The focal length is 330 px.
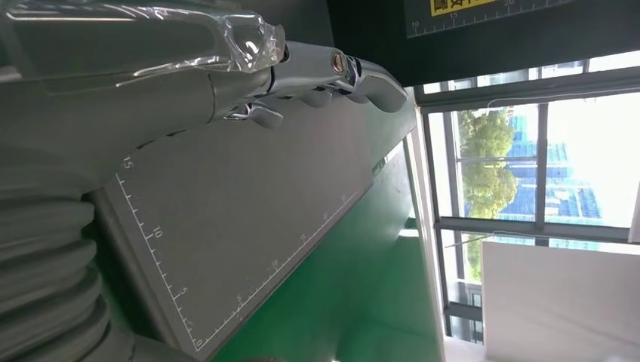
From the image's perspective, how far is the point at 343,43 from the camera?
425 mm

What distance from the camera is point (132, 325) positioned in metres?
0.21
